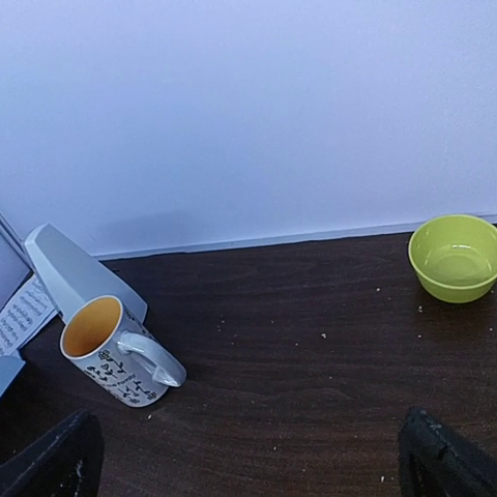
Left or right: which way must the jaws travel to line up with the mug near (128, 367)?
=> In this image, the mug near (128, 367) sits on the gripper's left.
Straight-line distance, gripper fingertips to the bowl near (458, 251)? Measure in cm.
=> The distance from the fingertips to the bowl near (458, 251) is 37.7 cm.
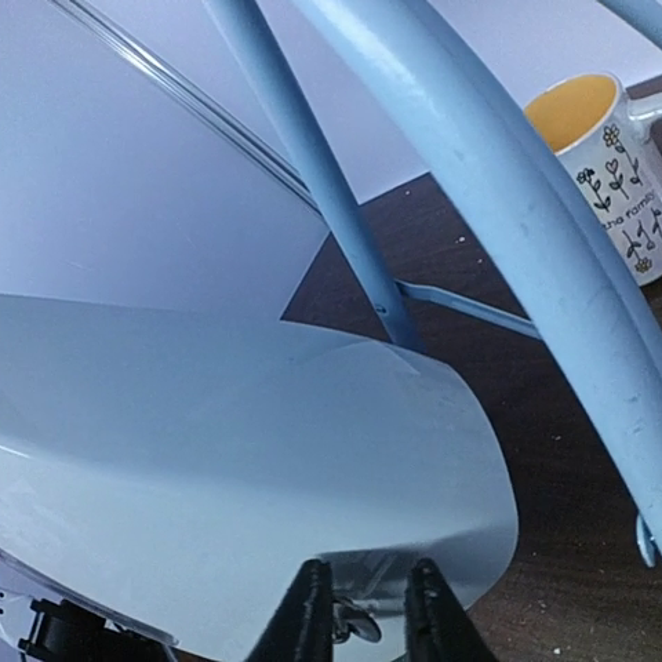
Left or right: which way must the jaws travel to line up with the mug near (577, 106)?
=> In this image, the mug near (577, 106) sits on the gripper's right.
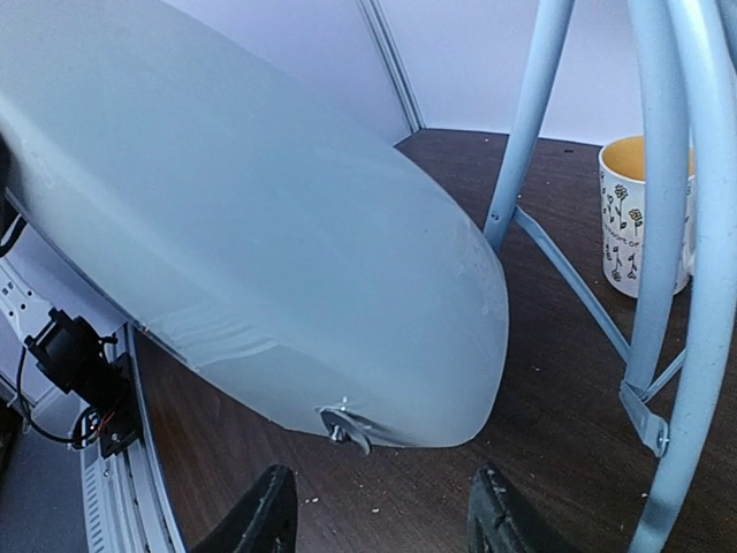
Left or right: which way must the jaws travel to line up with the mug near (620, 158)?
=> In this image, the mug near (620, 158) sits on the gripper's right.
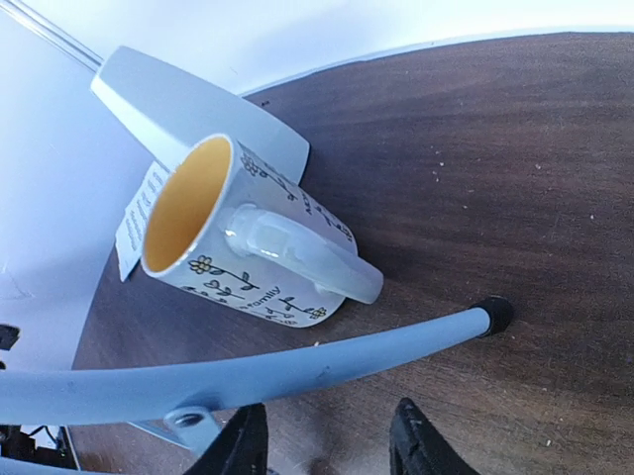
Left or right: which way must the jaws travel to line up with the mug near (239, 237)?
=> In this image, the mug near (239, 237) sits on the gripper's left.
